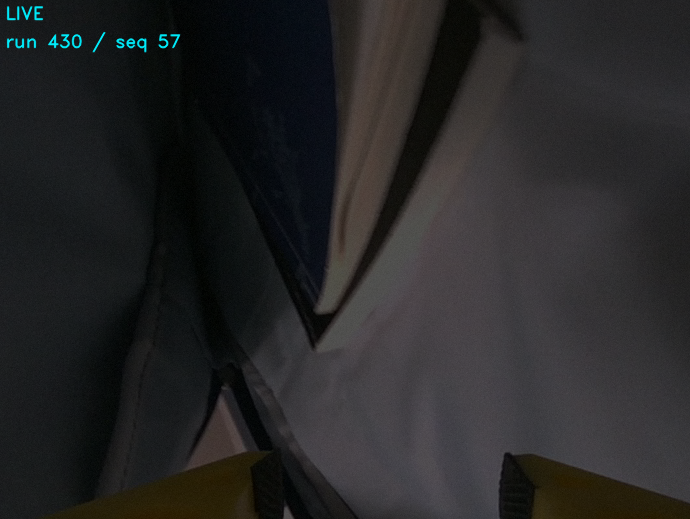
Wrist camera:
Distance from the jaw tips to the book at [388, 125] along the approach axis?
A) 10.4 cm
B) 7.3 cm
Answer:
B) 7.3 cm
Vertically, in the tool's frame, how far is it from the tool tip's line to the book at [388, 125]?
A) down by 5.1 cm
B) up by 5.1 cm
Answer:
B) up by 5.1 cm
